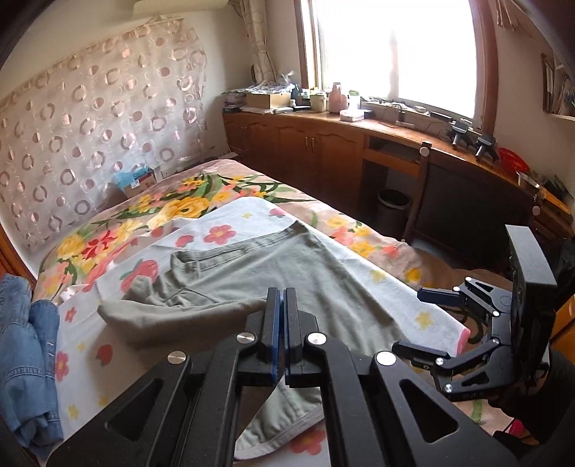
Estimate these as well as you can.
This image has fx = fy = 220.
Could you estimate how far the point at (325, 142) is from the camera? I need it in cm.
Estimated at 126.2 cm.
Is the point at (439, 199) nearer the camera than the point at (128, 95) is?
yes
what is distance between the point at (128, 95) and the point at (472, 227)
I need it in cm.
Somewhere around 222.1 cm.
